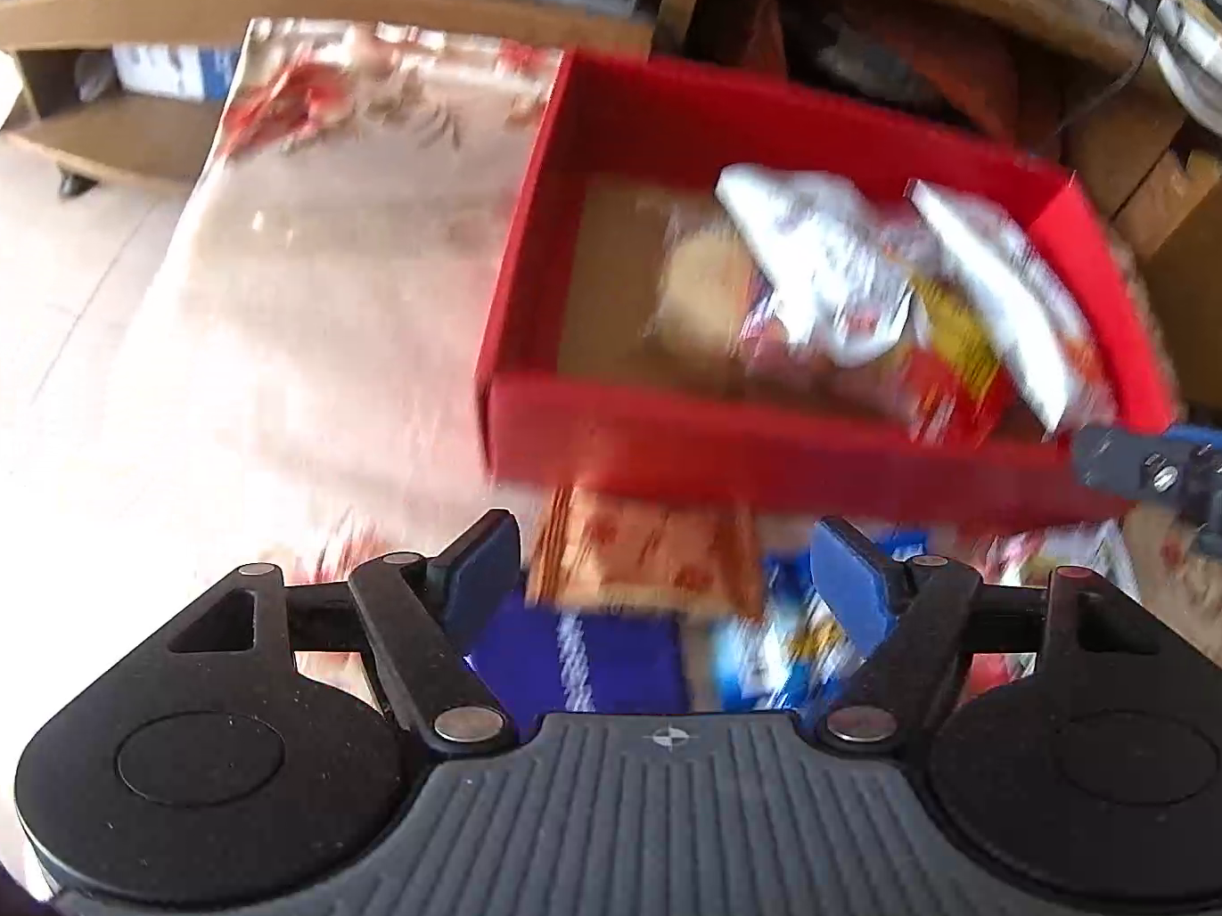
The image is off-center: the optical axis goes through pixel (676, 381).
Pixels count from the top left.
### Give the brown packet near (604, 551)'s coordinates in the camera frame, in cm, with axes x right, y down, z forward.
(-2.1, 5.8, 21.3)

